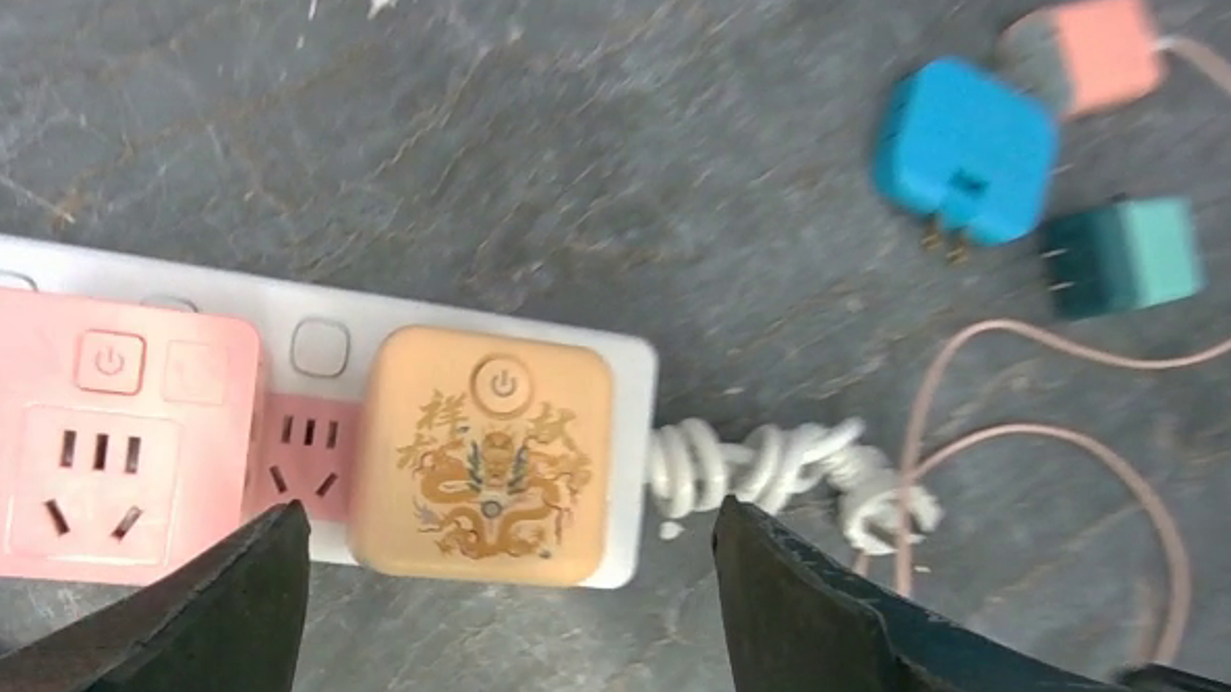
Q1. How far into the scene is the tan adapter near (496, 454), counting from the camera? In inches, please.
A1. 8.0 in

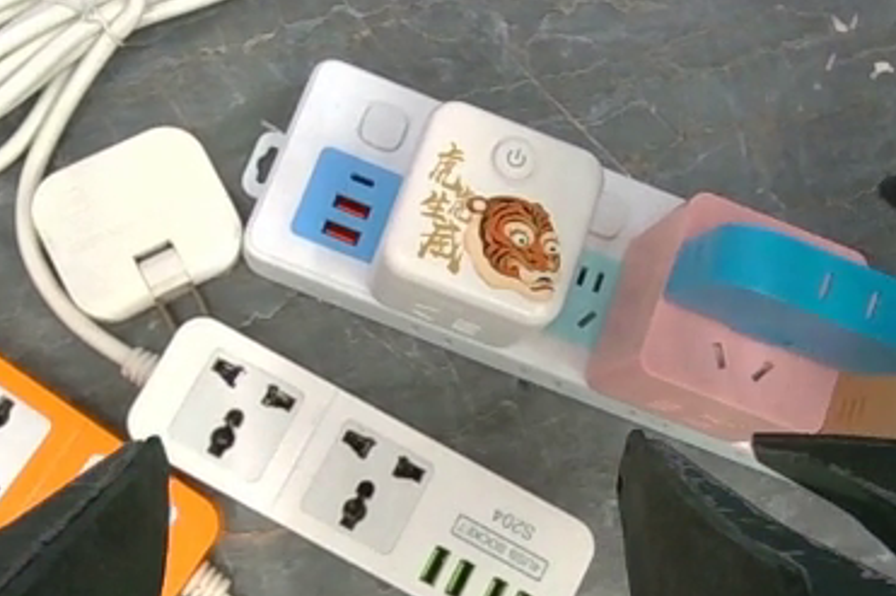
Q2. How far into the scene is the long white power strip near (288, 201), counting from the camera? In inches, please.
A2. 14.1 in

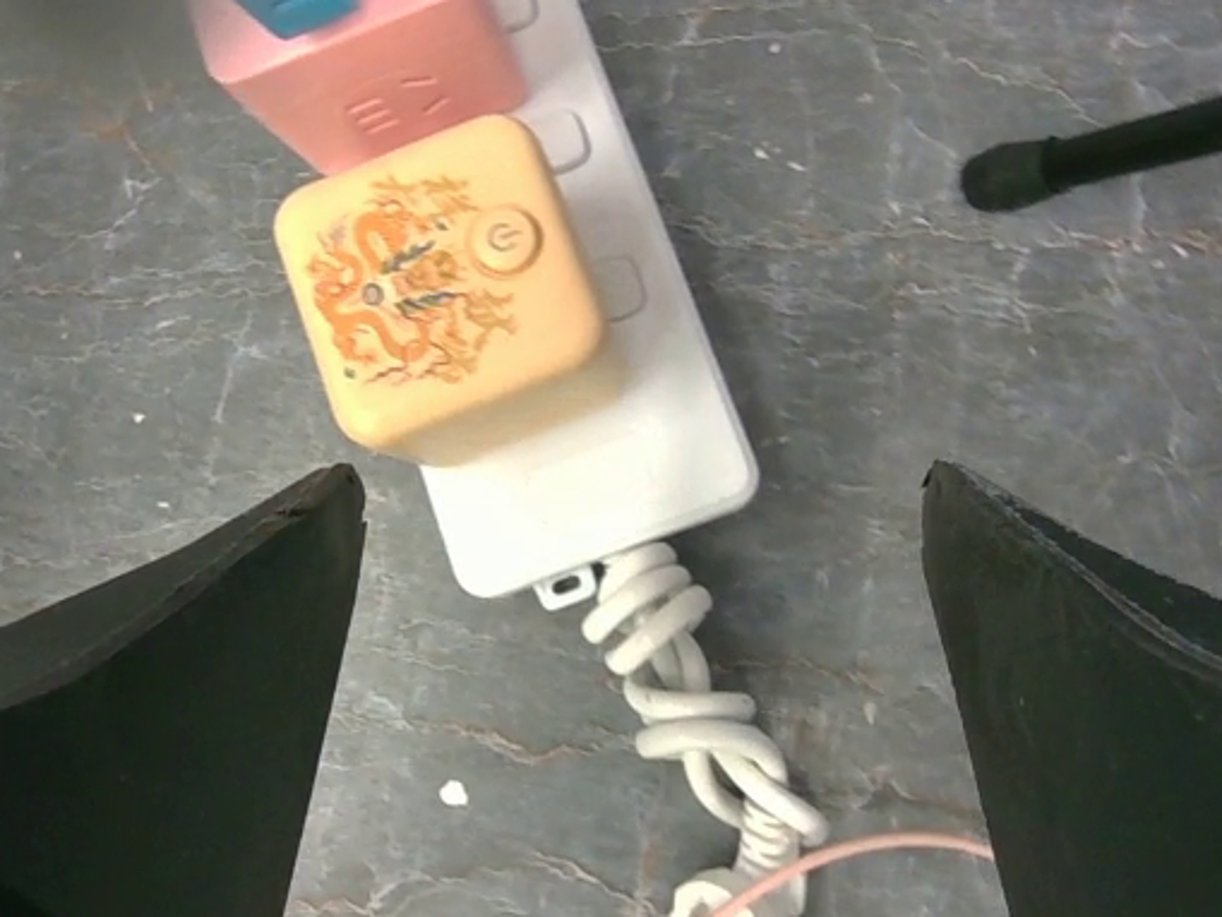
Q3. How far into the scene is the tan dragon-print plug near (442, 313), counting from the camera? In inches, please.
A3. 7.9 in

